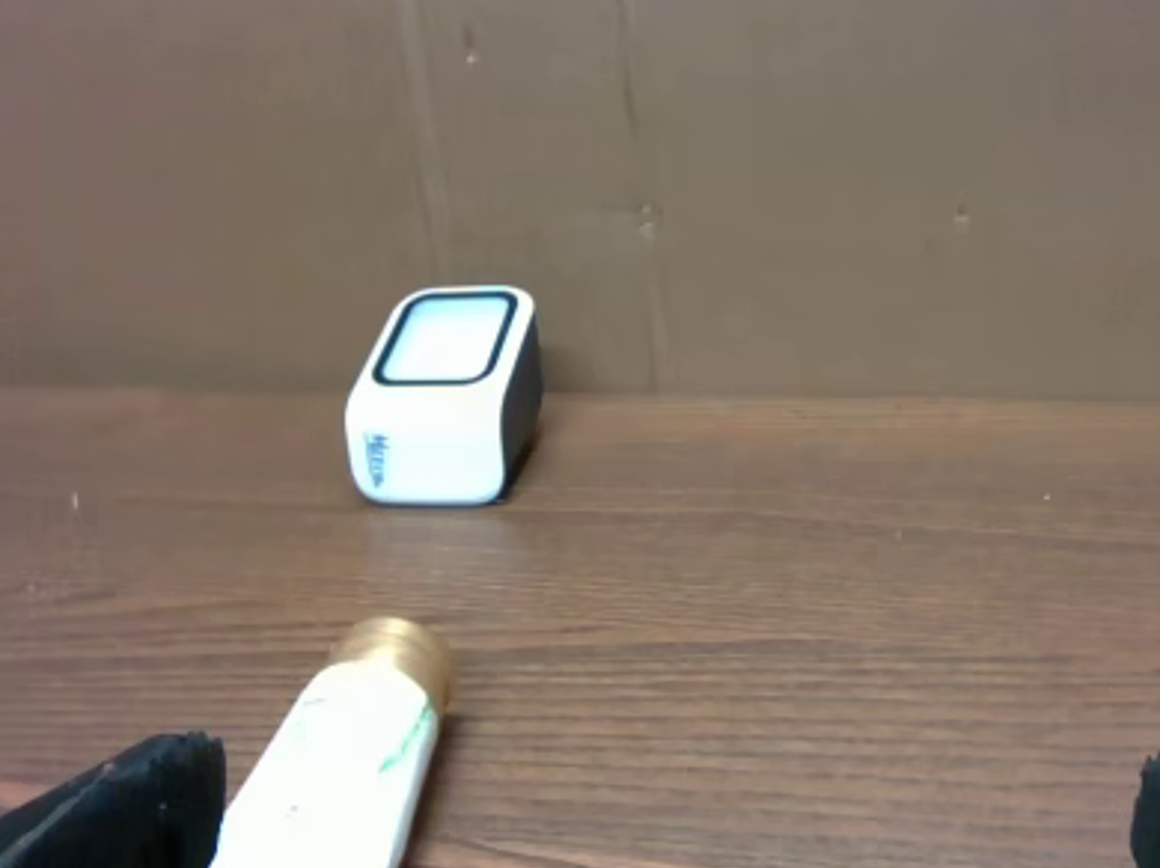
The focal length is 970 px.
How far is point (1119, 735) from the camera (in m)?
0.35
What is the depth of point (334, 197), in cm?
66.4
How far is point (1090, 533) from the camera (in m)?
0.47
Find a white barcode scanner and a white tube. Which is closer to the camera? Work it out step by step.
White barcode scanner: at (444, 396), depth ≈ 52.3 cm
White tube: at (313, 830), depth ≈ 29.0 cm
Depths: 29.0 < 52.3
Answer: white tube
